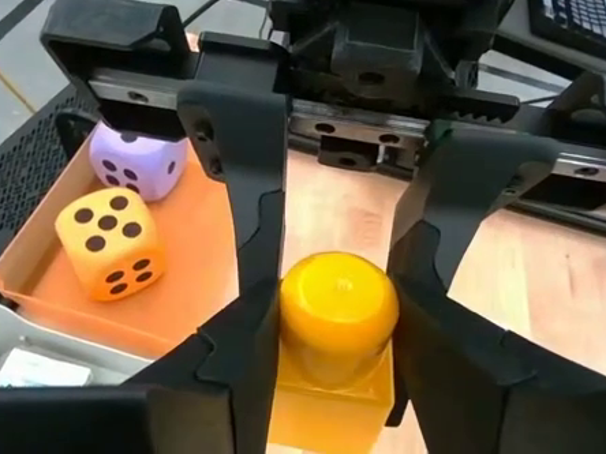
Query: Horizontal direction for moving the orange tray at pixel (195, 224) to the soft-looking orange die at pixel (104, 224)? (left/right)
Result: left
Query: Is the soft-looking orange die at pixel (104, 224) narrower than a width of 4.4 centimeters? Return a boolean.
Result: false
